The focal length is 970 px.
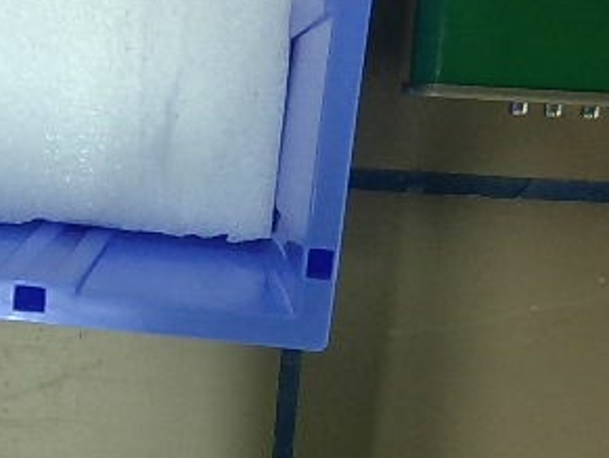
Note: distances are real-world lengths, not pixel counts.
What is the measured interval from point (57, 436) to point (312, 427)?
12.5 cm

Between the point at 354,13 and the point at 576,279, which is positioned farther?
the point at 576,279

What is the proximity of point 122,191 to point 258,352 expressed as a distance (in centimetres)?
10.7

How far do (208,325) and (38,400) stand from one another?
6.85 inches

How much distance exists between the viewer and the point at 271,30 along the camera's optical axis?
0.415 m

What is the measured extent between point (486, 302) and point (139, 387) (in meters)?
0.172

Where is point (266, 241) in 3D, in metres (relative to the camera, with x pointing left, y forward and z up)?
(0.017, 0.431, -0.006)

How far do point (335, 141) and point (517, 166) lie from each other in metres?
0.174

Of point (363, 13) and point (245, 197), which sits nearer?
point (363, 13)

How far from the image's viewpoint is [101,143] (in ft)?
1.353

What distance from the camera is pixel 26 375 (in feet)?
1.492

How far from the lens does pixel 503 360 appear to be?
48.1 cm

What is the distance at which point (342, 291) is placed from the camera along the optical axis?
18.40 inches

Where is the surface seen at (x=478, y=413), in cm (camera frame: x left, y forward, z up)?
(-8.5, 48.3, -9.1)

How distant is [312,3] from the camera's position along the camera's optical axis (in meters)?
0.356

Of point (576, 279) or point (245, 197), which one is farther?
point (576, 279)

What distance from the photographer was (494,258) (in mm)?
473

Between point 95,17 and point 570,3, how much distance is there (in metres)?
0.188

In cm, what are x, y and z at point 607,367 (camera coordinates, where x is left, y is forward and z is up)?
(-14.7, 48.7, -6.8)

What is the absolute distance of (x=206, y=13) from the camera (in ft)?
1.347

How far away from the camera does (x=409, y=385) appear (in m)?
0.477

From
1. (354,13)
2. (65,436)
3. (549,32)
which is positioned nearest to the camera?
(354,13)

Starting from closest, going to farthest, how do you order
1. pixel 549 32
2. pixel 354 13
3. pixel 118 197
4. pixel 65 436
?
1. pixel 354 13
2. pixel 549 32
3. pixel 118 197
4. pixel 65 436
